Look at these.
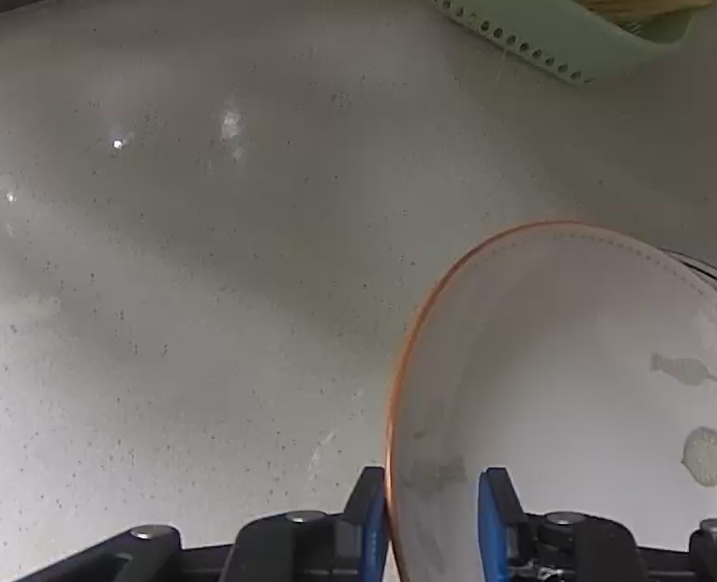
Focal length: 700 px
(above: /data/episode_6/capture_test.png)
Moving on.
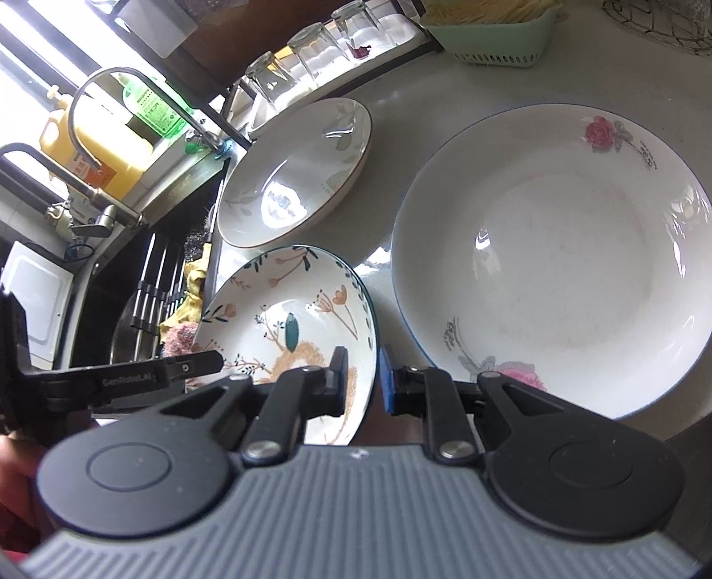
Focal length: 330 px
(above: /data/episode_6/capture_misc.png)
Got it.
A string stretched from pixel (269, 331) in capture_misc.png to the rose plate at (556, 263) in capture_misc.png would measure 22.1 centimetres.
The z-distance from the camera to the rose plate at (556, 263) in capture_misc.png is 18.0 centimetres.
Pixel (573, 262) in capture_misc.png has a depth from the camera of 17.5 centimetres.
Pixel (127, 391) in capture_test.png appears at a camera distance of 23.1 centimetres.
